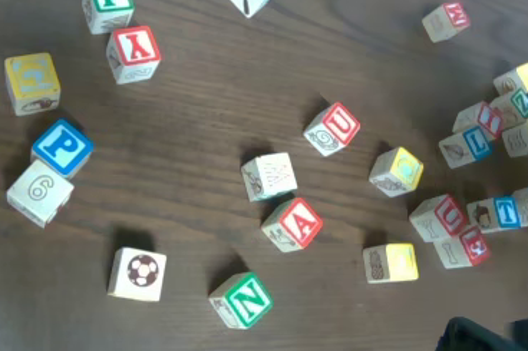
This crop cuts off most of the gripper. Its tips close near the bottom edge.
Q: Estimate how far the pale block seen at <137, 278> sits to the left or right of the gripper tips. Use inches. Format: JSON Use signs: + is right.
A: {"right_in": -1.8}
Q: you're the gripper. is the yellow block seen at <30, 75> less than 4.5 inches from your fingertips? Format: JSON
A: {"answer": false}
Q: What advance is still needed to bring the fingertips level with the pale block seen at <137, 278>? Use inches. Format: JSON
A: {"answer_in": 6.8}
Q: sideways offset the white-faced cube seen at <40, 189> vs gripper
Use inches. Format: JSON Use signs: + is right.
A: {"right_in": -4.2}
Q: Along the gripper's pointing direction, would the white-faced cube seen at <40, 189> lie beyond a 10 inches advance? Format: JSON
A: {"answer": false}
